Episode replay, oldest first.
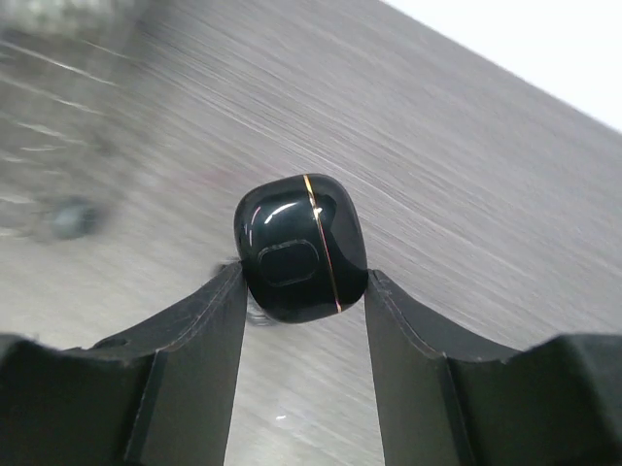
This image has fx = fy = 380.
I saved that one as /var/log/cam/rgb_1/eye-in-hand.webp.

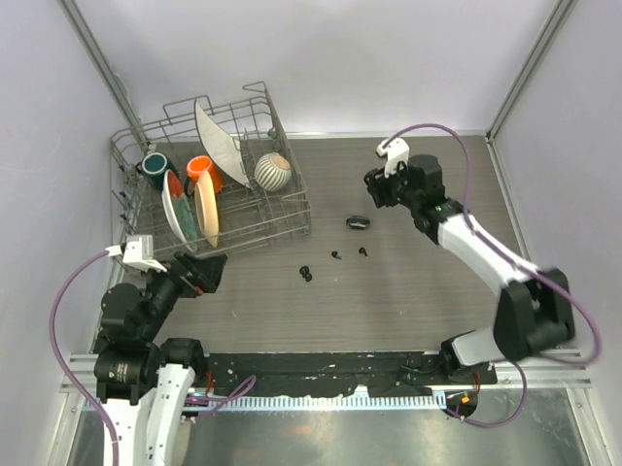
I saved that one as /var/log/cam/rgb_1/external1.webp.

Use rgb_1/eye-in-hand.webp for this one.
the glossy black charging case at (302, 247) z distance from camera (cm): 12.7
